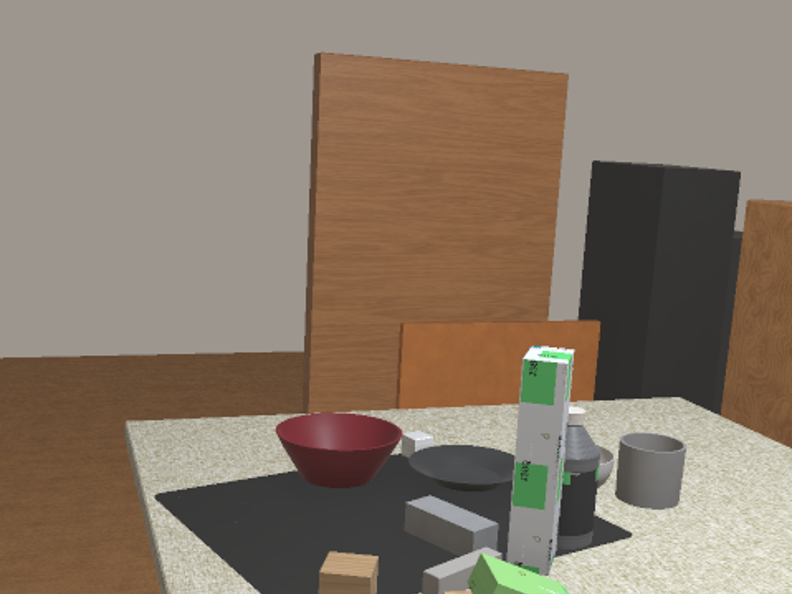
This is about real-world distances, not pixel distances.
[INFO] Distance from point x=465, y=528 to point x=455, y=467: 27.8 centimetres
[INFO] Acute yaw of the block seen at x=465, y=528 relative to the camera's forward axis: 43°
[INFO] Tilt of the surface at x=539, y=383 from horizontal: 90°
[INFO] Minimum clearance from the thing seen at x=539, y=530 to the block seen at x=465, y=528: 1.6 centimetres
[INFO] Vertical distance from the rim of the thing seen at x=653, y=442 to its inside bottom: 6.6 centimetres
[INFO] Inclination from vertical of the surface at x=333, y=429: 29°
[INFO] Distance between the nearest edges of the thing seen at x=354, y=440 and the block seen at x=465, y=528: 10.5 centimetres
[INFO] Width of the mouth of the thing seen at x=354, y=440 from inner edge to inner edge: 15.1 centimetres
